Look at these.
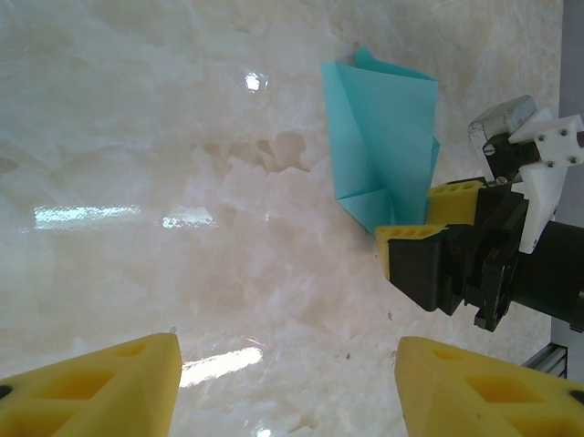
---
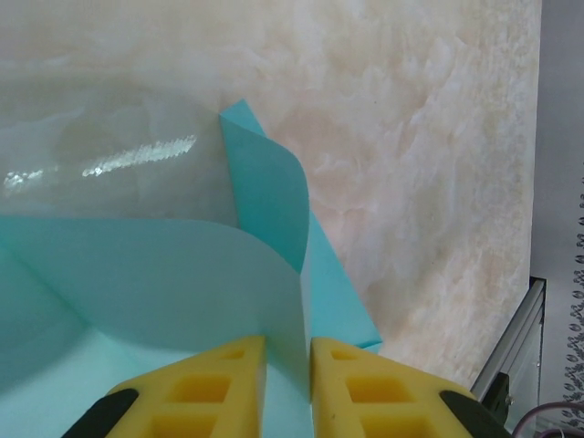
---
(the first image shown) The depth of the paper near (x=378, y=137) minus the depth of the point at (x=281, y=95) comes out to 0.044 m.
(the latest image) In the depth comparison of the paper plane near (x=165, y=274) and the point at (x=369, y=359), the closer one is the point at (x=369, y=359).
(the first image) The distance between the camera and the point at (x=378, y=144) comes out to 0.281 m.
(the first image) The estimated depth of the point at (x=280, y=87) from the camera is 0.233 m.
